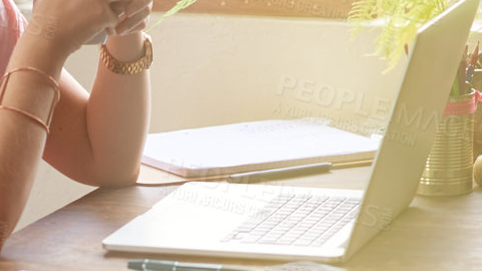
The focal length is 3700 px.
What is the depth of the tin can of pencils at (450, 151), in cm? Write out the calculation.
Edges: (450, 97), (445, 197)
True span parallel to the image plane ≈ 11.9 cm
Apparent span = √((450 − 445)² + (197 − 97)²) = 100 px
Distance from the camera = focal length × true span / apparent span = 3700 × 11.9 / 100 = 440.3 cm
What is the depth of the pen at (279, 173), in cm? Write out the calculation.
Edges: (227, 181), (332, 167)
True span parallel to the image plane ≈ 12.6 cm
Apparent span = √((332 − 227)² + (181 − 167)²) = 106 px
Distance from the camera = focal length × true span / apparent span = 3700 × 12.6 / 106 = 439.8 cm
